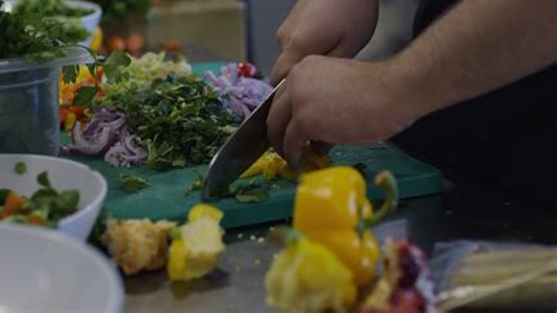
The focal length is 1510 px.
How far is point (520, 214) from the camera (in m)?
1.654
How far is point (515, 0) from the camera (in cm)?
150.6
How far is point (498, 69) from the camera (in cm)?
153.9
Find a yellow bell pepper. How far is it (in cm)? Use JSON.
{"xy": [342, 215], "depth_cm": 134.2}
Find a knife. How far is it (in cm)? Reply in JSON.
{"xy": [239, 151], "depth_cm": 168.2}
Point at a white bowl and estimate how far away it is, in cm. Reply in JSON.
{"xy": [71, 1], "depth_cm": 258.0}
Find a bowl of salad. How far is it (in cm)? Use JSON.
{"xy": [58, 9], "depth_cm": 248.5}
